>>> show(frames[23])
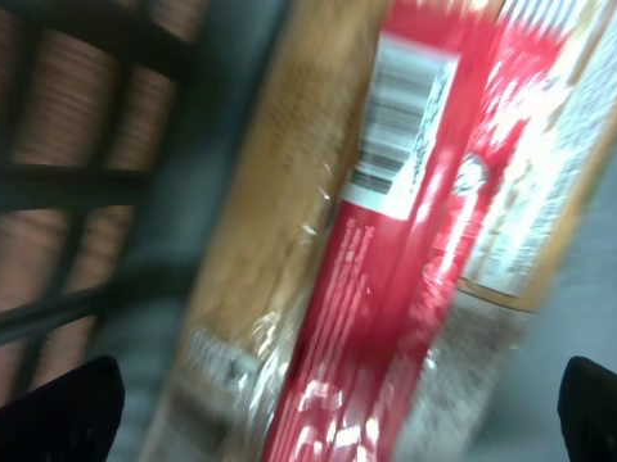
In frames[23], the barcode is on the right.
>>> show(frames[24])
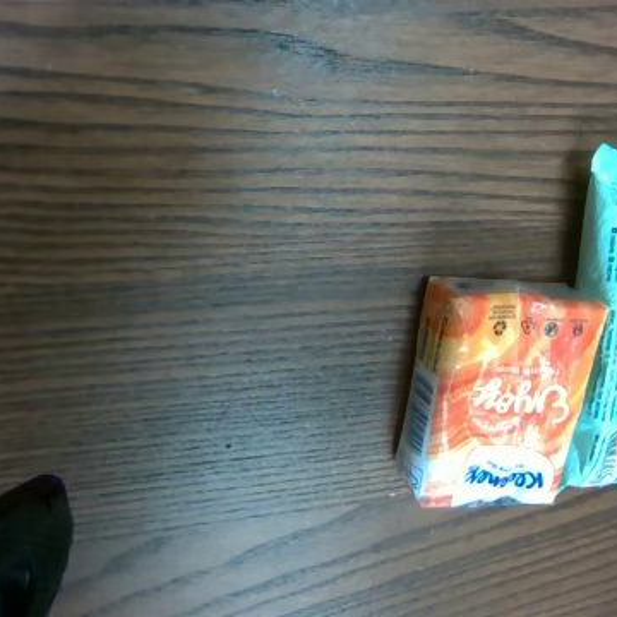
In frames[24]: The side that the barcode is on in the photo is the right.
